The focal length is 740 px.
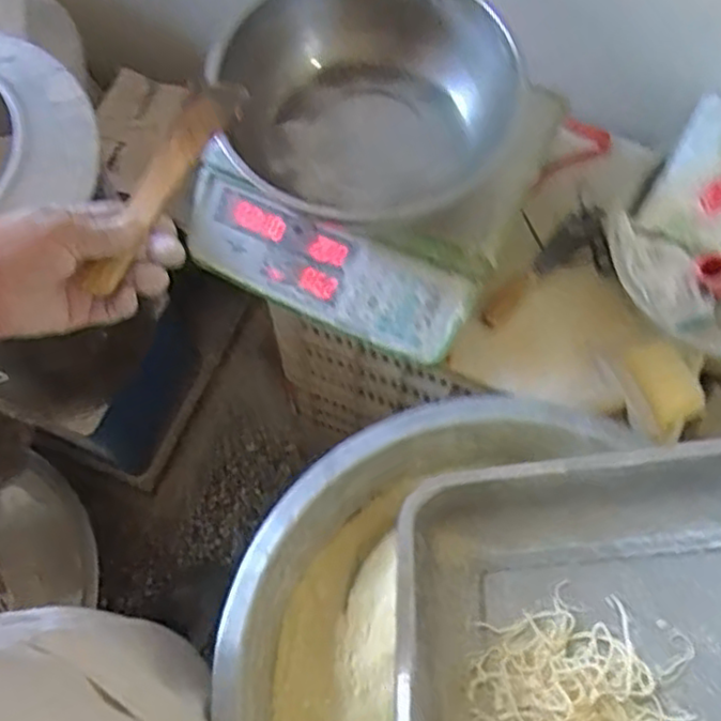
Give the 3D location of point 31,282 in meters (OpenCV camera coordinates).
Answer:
(-0.200, -0.047, 0.452)

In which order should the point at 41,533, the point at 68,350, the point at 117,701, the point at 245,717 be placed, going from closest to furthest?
the point at 117,701
the point at 245,717
the point at 68,350
the point at 41,533

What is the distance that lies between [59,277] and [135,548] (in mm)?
922

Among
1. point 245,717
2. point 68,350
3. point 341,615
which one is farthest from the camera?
point 68,350

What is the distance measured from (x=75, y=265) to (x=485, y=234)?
17.98 inches

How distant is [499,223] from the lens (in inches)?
30.96

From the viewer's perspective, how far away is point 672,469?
1.734 ft

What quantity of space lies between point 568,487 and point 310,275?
36.3cm

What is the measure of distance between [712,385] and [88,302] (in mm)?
1157

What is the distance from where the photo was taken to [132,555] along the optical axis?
4.173ft

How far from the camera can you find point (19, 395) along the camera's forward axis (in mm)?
909

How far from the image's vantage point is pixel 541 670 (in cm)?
50.1

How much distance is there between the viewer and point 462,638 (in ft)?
1.82

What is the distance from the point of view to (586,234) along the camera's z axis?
2.774 ft

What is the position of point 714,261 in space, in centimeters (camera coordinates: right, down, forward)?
(32.7, -9.1, 68.6)

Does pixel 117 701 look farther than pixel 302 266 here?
No

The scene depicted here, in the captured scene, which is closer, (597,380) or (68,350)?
(597,380)

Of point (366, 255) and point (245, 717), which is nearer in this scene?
point (245, 717)

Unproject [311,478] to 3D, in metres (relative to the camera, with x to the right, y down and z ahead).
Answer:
(-0.047, 0.115, 0.723)

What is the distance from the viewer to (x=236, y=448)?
135.7 cm

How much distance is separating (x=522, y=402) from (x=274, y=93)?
42.2 cm

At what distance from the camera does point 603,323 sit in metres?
0.84

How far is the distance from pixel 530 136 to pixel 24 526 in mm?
996
